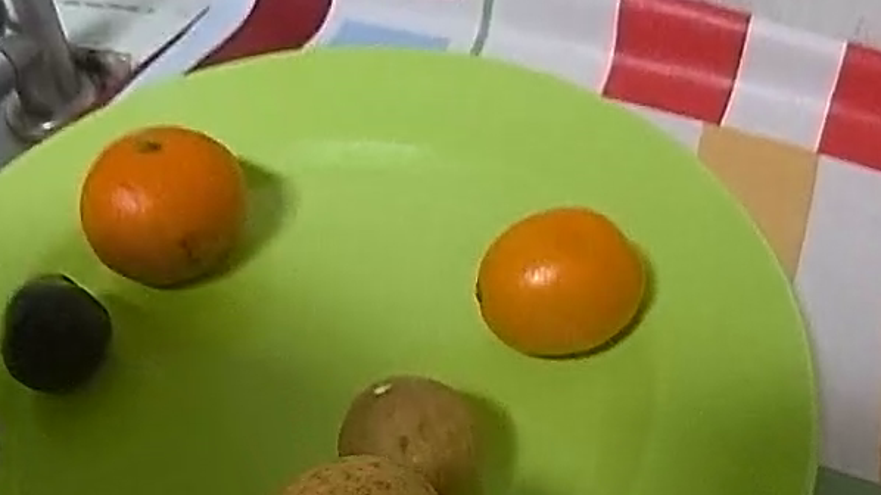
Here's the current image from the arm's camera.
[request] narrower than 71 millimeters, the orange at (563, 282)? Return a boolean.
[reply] True
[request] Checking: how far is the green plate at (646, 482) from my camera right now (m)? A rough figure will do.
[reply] It's about 0.17 meters away.
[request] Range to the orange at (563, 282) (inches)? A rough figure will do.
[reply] Depth: 7 inches.
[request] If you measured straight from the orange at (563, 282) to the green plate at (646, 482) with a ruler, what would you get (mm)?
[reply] The distance is about 44 millimeters.
